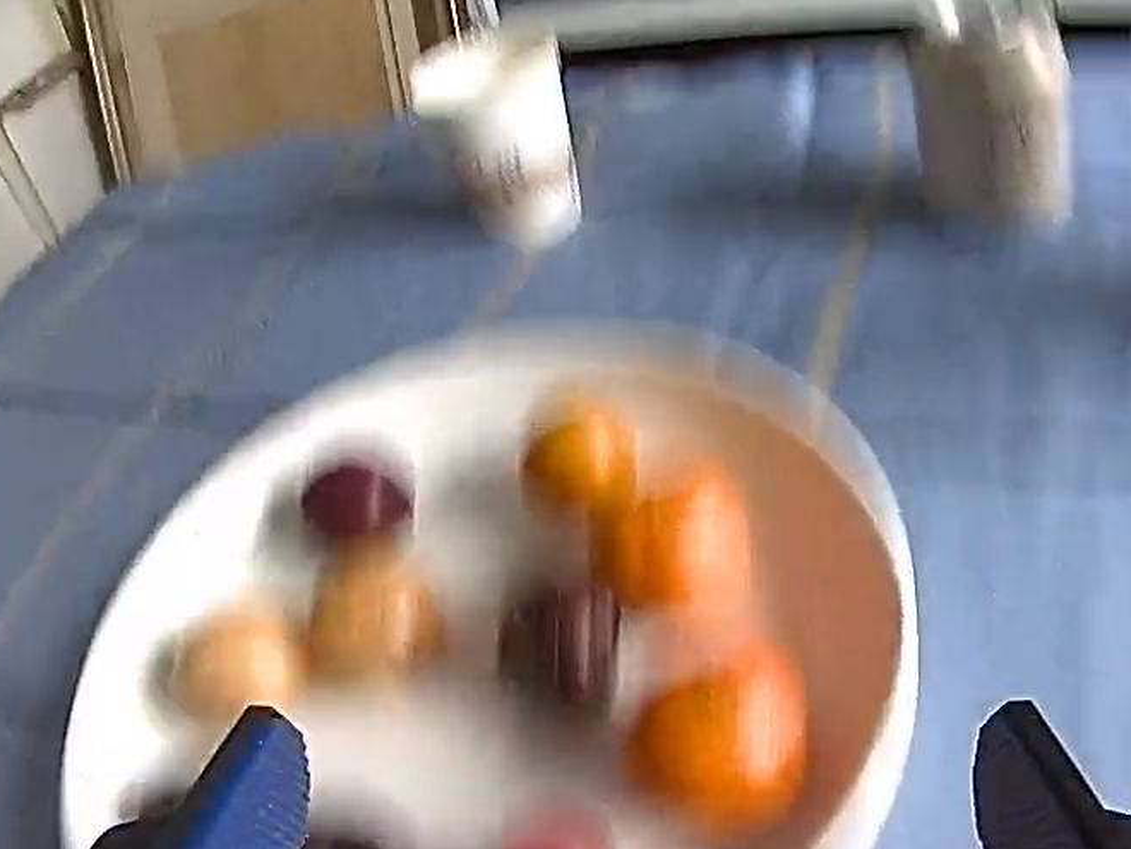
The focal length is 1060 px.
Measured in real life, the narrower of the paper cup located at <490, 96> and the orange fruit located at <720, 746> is the orange fruit.
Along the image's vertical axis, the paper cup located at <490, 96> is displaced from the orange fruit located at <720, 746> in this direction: up.
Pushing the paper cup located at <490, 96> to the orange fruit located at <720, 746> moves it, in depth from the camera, closer
